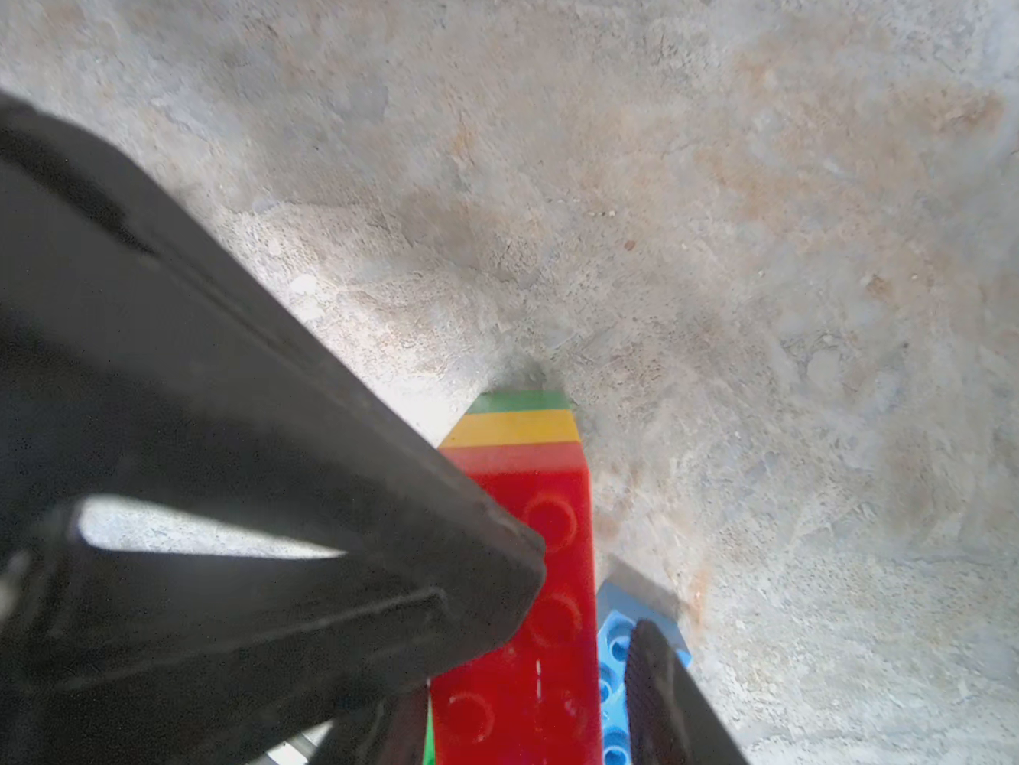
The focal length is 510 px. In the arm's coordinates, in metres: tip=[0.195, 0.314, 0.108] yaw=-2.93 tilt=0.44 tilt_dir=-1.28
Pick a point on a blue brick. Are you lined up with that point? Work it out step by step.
Blue brick: pixel (619, 607)
Spot straight below the gripper: (529, 641)
Gap right in the image: about 0.029 m
Gap up in the image: about -0.037 m, ignoring height (the point only appears above the landing spot because of the viewpoint)
Image right, in the arm's axes = (cos(yaw), sin(yaw)) = (cos(-2.93), sin(-2.93)) = (-0.978, -0.210)
Image up, in the arm's axes = (-sin(yaw), cos(yaw)) = (0.210, -0.978)
Move = gap right * image right + gap up * image up = 0.029 * (-0.978, -0.210) + (-0.037) * (0.210, -0.978) = (-0.036, 0.030) m
Goal = tip + move = (0.195, 0.314) + (-0.036, 0.030) = (0.159, 0.344) m
Length of the move = sqrt((-0.036)^2 + 0.030^2) = 0.047 m
Lined up (within 0.02 m)? 0.047 >= 0.02, so no
